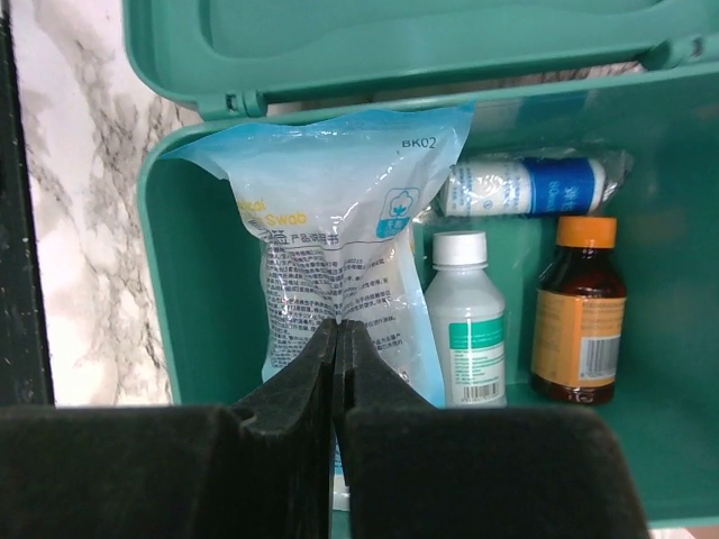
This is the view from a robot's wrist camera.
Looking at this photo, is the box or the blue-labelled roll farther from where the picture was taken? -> The blue-labelled roll
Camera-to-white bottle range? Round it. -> 0.22 meters
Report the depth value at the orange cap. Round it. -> 0.23 meters
